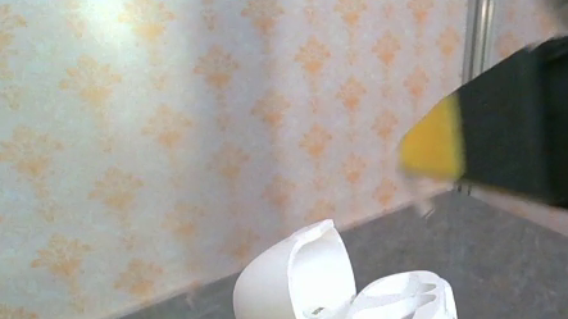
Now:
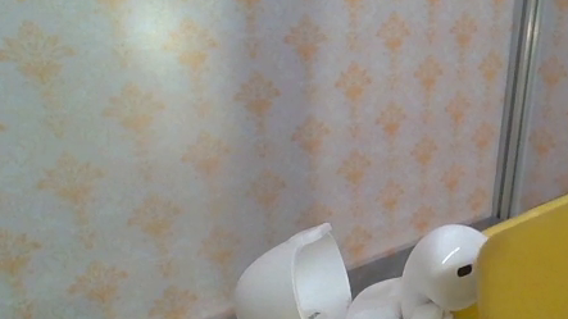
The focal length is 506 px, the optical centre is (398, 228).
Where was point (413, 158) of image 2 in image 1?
[374, 132]
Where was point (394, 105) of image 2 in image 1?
[353, 79]
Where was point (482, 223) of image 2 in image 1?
[445, 196]
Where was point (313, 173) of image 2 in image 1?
[275, 147]
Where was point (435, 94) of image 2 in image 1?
[394, 68]
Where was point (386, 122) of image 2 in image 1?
[346, 96]
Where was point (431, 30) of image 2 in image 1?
[388, 4]
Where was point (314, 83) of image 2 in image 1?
[273, 57]
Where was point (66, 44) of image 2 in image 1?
[16, 13]
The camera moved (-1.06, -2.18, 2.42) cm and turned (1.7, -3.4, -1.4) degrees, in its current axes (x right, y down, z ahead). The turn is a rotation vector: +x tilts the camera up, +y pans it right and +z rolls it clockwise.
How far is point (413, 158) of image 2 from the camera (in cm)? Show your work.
In image 1: (374, 132)
Lens distortion: small
With the camera's turn undone = (374, 132) rotated by (-1.7, 3.4, 1.4) degrees = (406, 147)
Disparity in y = 147 − 158 = -11 px
Pixels from centre = 147 − 228 = -81 px
Depth = (focal length × move down − pixels from centre × move ahead) ÷ disparity = (506 × (-2.18) − (-81) × 2.42) ÷ (-11) = (-1103.08 − (-196.02)) ÷ (-11) = -907.06 ÷ (-11) = 82.5 cm
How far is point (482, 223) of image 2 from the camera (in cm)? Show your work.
In image 1: (445, 196)
Lens distortion: small
With the camera's turn undone = (445, 196) rotated by (-1.7, 3.4, 1.4) degrees = (476, 212)
Disparity in y = 212 − 223 = -11 px
Pixels from centre = 212 − 228 = -16 px
Depth = (focal length × move down − pixels from centre × move ahead) ÷ disparity = (506 × (-2.18) − (-16) × 2.42) ÷ (-11) = (-1103.08 − (-38.72)) ÷ (-11) = -1064.36 ÷ (-11) = 96.8 cm
